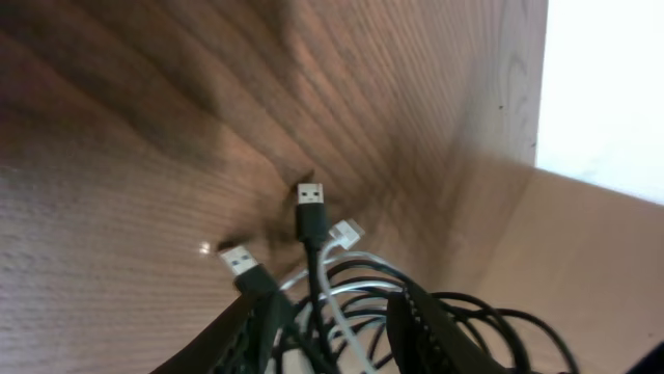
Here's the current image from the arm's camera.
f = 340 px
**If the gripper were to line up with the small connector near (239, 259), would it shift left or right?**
Going by the photo, left.

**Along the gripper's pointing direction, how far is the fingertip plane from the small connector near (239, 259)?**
Still 4.9 cm.

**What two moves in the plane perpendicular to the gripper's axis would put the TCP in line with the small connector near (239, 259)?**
Shift 4.1 cm to the left and 2.2 cm down.

